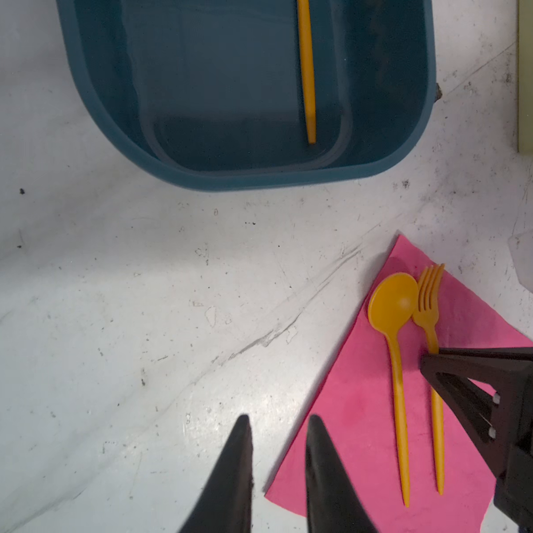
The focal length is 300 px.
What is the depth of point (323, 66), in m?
0.202
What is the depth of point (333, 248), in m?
0.214
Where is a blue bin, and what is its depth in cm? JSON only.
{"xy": [187, 73], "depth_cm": 17.6}
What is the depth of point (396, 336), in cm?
22.5
